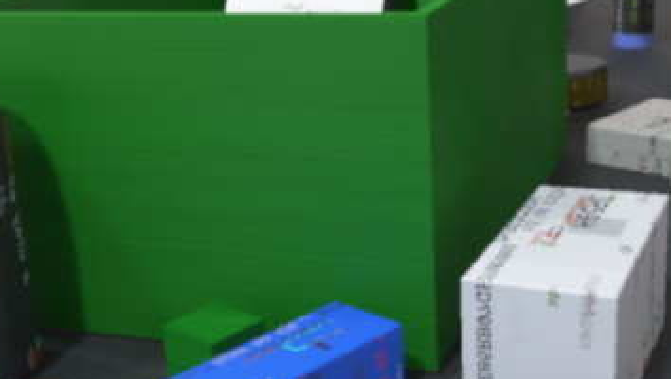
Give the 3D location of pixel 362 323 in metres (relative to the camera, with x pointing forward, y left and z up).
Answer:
(0.512, -0.012, -0.061)

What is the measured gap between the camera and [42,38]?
554 mm

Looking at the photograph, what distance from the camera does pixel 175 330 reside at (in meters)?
0.523

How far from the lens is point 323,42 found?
0.504 meters

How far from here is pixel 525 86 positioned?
0.706 meters

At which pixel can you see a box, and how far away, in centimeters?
(565, 313), 45.7 centimeters

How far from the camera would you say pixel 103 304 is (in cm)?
59.3

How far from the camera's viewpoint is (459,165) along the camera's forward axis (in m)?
0.555

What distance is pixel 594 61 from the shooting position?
3.319 ft

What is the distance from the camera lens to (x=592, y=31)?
1328mm

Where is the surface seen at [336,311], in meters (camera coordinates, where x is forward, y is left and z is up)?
(0.525, 0.000, -0.057)
